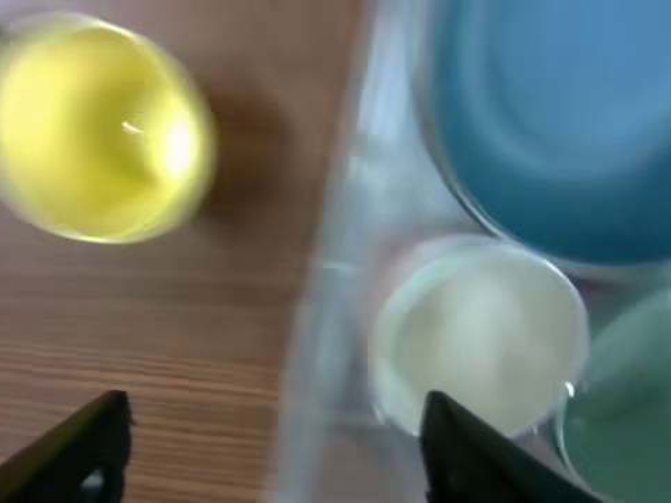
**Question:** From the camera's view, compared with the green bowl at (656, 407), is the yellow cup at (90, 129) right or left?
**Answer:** Left

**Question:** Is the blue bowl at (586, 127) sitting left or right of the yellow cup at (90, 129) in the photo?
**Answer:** Right

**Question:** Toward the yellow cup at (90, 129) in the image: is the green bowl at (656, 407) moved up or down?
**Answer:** Up

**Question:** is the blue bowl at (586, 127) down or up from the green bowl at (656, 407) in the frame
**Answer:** Up

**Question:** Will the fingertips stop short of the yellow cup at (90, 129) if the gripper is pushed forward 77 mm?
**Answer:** Yes

